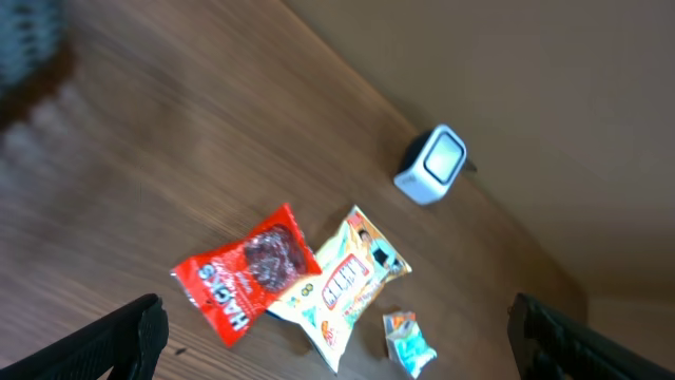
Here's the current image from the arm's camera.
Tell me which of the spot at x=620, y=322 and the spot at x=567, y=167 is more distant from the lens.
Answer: the spot at x=620, y=322
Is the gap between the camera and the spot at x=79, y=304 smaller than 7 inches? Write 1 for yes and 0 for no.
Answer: 0
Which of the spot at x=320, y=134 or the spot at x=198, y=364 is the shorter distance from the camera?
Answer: the spot at x=198, y=364
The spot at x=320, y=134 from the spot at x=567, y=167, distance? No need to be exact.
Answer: roughly 19 inches
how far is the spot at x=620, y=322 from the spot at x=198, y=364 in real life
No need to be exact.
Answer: roughly 41 inches
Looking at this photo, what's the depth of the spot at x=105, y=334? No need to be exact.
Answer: roughly 3 inches
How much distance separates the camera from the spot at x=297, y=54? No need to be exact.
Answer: roughly 22 inches
